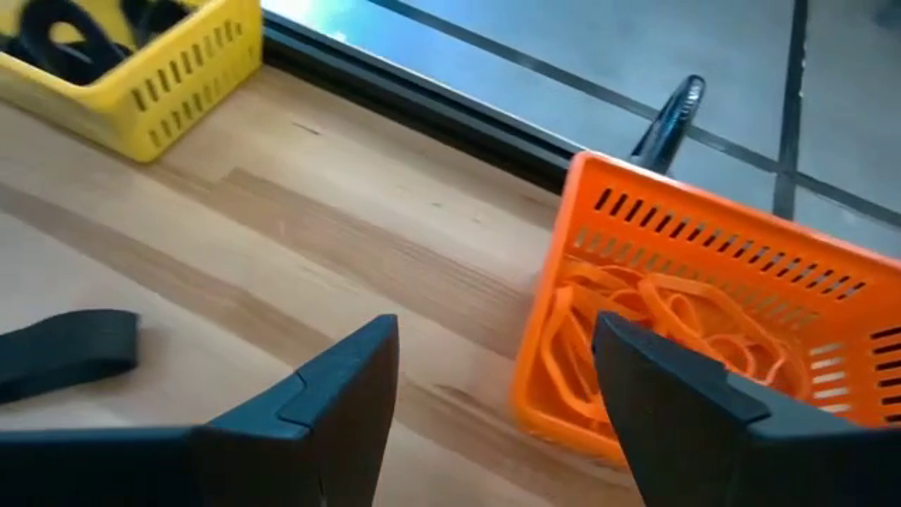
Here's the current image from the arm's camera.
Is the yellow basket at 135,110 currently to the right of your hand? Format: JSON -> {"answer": false}
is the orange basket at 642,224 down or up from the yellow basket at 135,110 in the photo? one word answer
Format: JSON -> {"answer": "down"}
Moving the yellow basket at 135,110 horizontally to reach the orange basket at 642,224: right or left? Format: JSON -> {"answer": "right"}
